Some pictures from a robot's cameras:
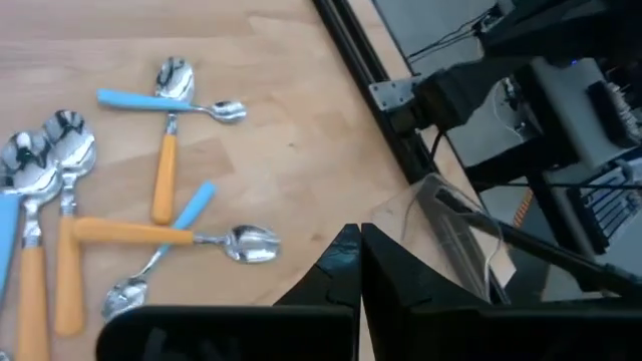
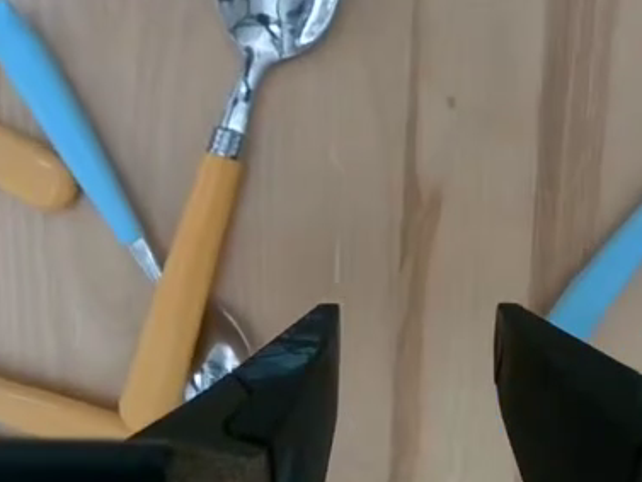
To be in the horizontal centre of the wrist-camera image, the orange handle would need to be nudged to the right.
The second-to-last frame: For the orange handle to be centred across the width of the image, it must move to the right.
